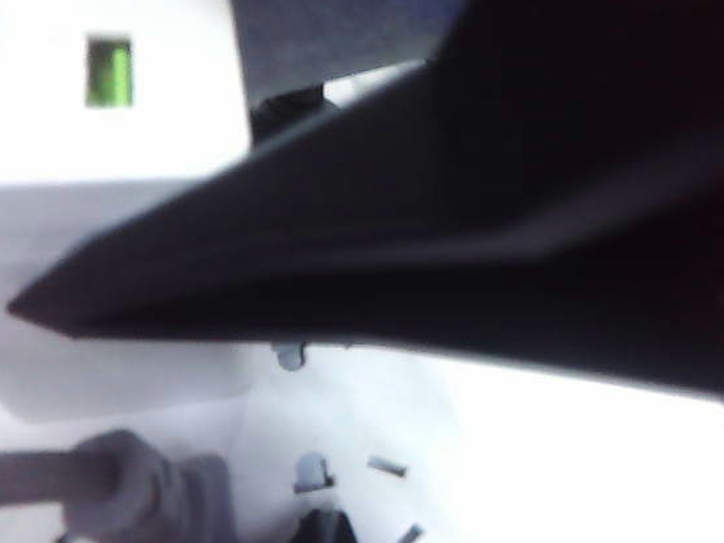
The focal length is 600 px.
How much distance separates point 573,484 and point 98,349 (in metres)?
0.087

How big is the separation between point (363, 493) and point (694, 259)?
0.229ft

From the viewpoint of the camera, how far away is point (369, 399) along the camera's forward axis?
0.376ft

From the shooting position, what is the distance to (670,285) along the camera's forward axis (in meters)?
0.062

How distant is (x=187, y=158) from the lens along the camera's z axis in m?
0.055

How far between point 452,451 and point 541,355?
5.8cm

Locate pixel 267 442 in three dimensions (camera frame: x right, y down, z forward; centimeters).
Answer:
(-1.7, 3.1, 10.8)

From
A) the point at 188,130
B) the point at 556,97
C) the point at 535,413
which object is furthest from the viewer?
the point at 535,413

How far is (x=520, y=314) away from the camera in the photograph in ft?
0.202

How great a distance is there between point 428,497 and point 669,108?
3.62 inches

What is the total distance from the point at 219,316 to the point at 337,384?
56mm

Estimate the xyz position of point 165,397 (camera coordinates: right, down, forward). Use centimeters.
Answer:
(-3.4, 2.2, 10.6)

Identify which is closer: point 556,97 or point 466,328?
point 556,97

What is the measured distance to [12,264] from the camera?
2.52 inches

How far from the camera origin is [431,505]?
0.106m

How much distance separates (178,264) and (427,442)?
0.233 ft

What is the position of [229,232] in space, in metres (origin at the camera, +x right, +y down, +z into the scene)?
(-0.010, -0.003, 0.048)

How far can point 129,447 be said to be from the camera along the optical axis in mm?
75

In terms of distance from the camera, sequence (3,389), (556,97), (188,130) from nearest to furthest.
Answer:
(556,97) < (188,130) < (3,389)

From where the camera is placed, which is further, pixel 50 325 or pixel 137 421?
pixel 137 421

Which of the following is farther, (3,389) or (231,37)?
(3,389)

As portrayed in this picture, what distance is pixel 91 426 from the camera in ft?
0.364

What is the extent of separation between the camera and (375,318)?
0.059m
